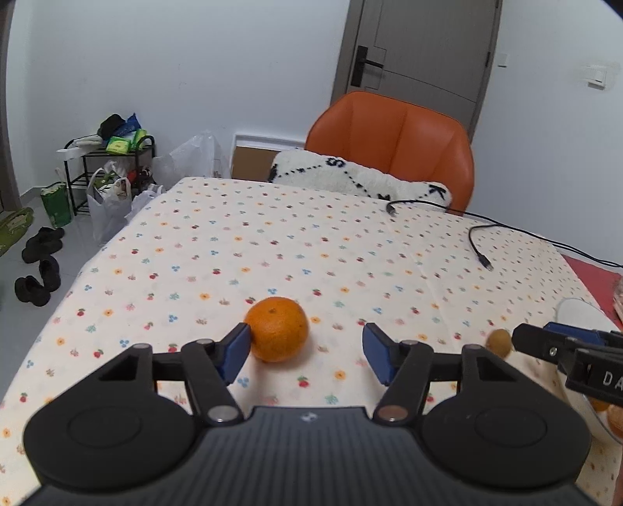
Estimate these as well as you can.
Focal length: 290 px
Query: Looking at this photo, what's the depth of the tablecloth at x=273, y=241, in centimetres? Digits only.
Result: 29.5
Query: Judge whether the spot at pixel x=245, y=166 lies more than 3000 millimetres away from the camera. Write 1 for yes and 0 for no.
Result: 0
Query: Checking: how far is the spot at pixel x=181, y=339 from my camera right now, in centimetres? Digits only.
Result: 18.0
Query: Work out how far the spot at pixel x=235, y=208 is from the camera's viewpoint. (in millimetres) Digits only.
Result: 341
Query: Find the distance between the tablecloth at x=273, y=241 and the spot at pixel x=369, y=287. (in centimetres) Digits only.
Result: 10.8
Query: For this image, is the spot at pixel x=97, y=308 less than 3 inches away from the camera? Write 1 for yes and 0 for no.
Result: 0
